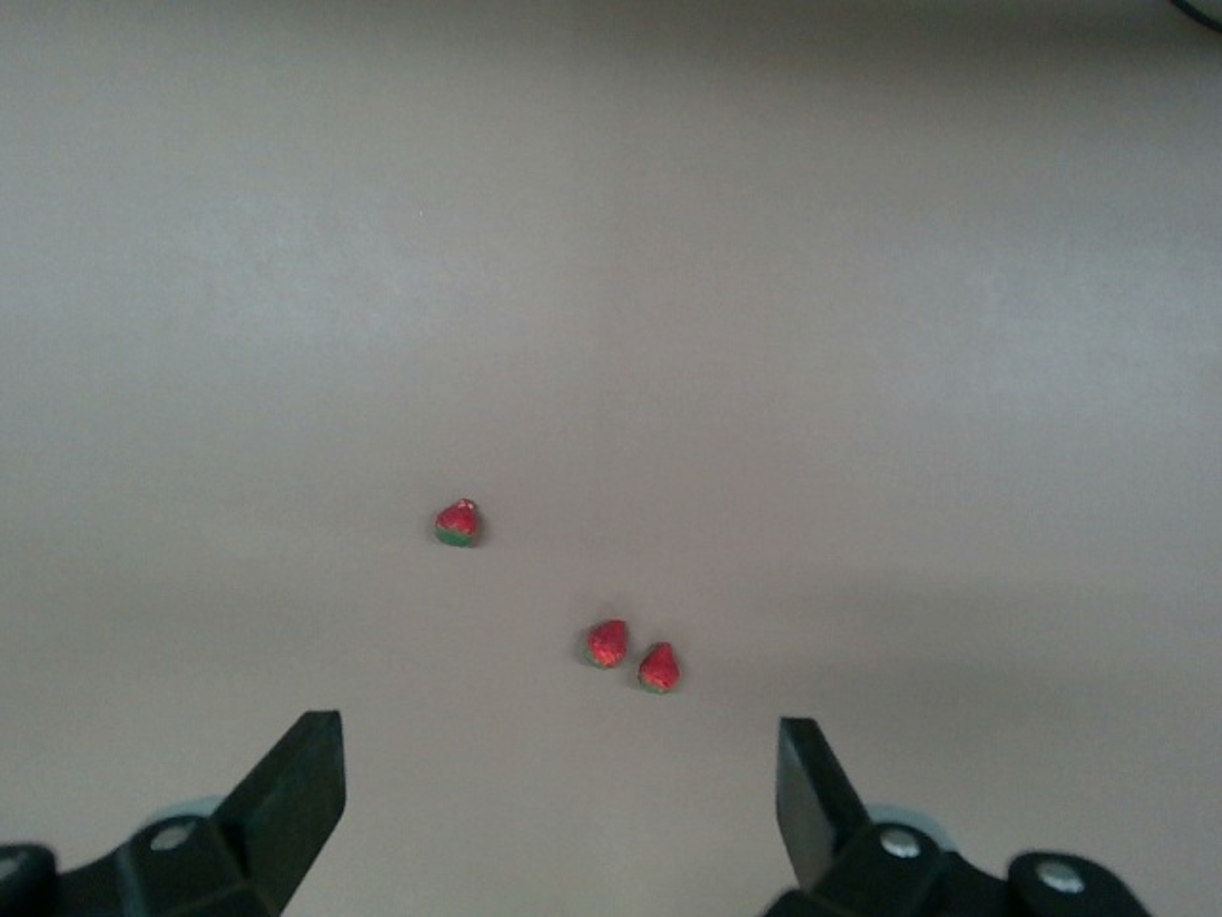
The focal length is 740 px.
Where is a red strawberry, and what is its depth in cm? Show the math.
Pixel: (608, 639)
Opposite edges: (603, 668), (609, 620)
Apparent size = √((609 − 603)² + (668 − 620)²) = 48 px
Actual size ≈ 3.7 cm
Distance = focal length × actual size ÷ apparent size = 740 × 3.7 ÷ 48 = 57.0 cm
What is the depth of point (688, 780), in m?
0.617
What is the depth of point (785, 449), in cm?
58.7
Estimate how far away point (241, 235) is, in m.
0.573
